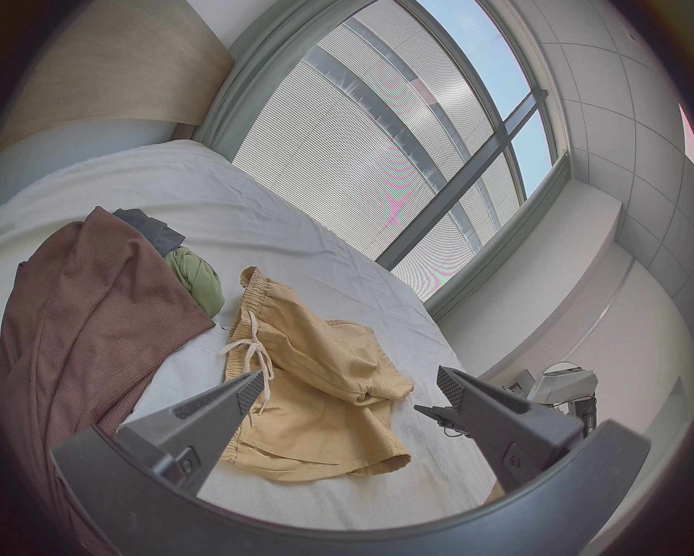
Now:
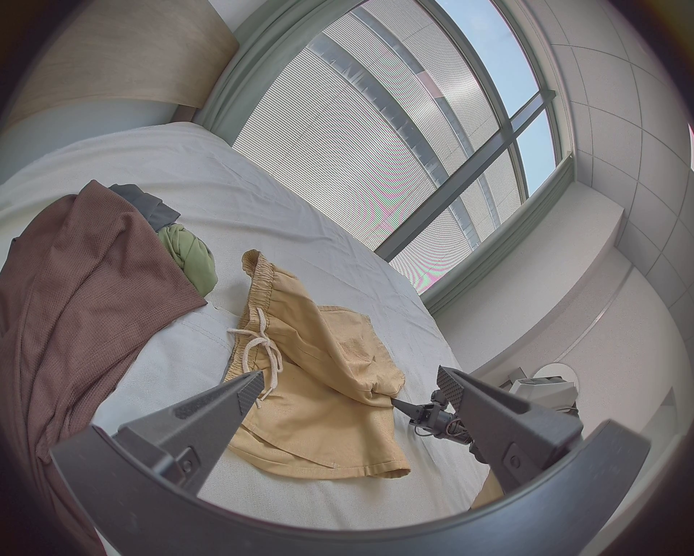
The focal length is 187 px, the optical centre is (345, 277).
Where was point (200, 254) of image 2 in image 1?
[207, 277]
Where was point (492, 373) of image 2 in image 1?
[499, 376]
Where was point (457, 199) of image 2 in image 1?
[457, 204]
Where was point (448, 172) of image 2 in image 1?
[446, 177]
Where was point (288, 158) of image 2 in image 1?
[288, 171]
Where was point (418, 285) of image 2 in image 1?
[423, 290]
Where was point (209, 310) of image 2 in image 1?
[217, 331]
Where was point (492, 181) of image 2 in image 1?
[489, 184]
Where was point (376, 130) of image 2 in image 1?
[373, 140]
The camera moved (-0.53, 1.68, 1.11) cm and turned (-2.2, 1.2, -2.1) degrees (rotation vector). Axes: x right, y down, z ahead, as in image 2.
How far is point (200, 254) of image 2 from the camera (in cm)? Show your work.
Same point in image 1: (207, 277)
Lens distortion: too large to triangulate
Depth ≈ 22.8 cm
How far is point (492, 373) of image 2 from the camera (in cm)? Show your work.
Same point in image 1: (499, 376)
Lens distortion: too large to triangulate
Depth ≈ 180.7 cm
